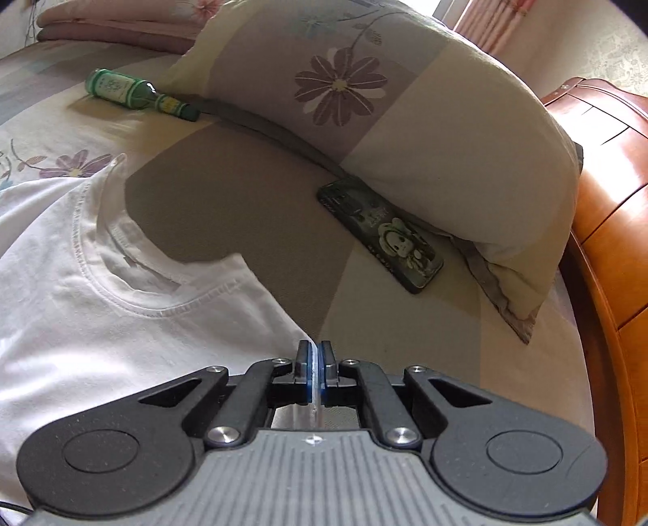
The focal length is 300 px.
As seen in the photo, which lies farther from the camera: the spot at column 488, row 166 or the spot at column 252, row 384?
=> the spot at column 488, row 166
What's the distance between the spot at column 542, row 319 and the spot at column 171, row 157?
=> around 22.0 in
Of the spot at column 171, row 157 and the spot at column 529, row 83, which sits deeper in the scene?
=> the spot at column 529, row 83
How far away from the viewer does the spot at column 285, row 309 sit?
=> around 9.4 in
